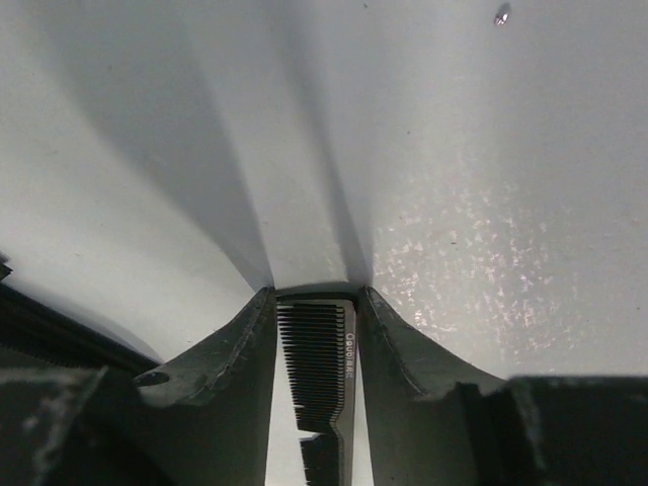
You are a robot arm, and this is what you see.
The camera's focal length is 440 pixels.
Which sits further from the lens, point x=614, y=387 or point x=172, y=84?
Point x=172, y=84 lies farther out.
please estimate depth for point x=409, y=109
Maybe 0.105 m.
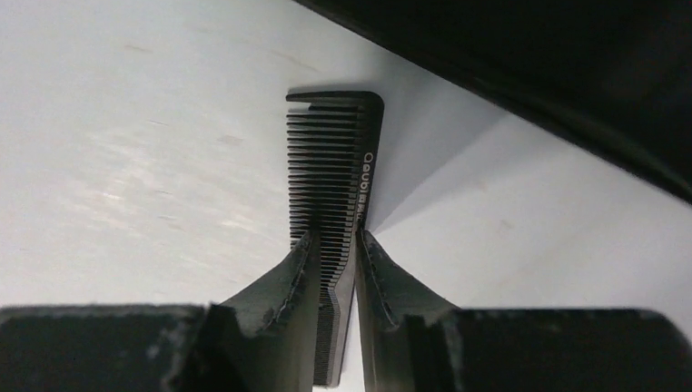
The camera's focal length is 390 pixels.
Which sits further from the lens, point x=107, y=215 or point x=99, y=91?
Point x=107, y=215 lies farther out.
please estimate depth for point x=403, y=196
Maybe 0.143 m.
